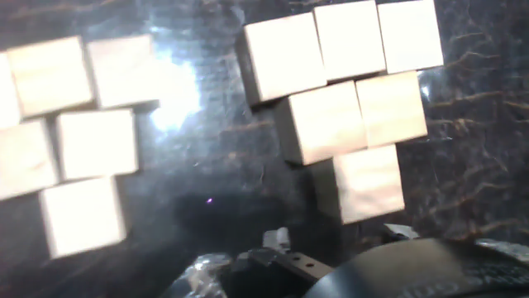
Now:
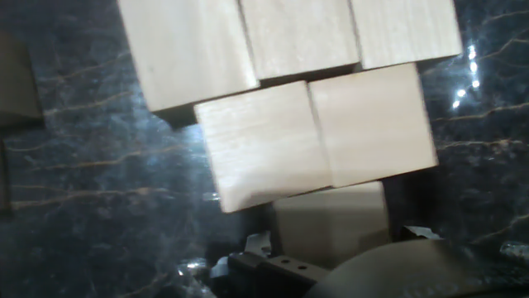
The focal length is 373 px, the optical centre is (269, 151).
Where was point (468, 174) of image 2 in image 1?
[439, 142]
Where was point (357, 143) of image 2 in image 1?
[383, 120]
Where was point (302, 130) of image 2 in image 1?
[352, 112]
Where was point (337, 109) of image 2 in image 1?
[372, 99]
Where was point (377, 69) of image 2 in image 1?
[396, 74]
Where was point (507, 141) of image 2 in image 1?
[464, 120]
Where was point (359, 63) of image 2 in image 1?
[385, 70]
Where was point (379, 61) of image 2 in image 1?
[397, 69]
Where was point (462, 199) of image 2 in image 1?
[436, 159]
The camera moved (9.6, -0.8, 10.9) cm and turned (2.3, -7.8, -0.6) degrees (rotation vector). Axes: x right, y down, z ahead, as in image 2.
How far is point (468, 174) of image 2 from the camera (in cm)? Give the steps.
Same point in image 1: (439, 142)
Lens distortion: small
Without the rotation = (439, 142) rotated by (-2.3, 7.8, 0.6) degrees = (505, 159)
Disparity in x = 505 - 468 = 37 px
Pixels from centre = 505 - 269 = 236 px
Depth = (focal length * move right - pixels from centre * move ahead) / disparity = (373 * 9.6 - 236 * 10.9) / 37 = (3580.8 - 2572.4) / 37 = 1008.4 / 37 = 27.3 cm
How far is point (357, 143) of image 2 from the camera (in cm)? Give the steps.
Same point in image 1: (383, 120)
Lens distortion: small
Without the rotation = (383, 120) rotated by (-2.3, 7.8, 0.6) degrees = (441, 135)
Disparity in x = 441 - 357 = 84 px
Pixels from centre = 441 - 269 = 172 px
Depth = (focal length * move right - pixels from centre * move ahead) / disparity = (373 * 9.6 - 172 * 10.9) / 84 = (3580.8 - 1874.8) / 84 = 1706 / 84 = 20.3 cm
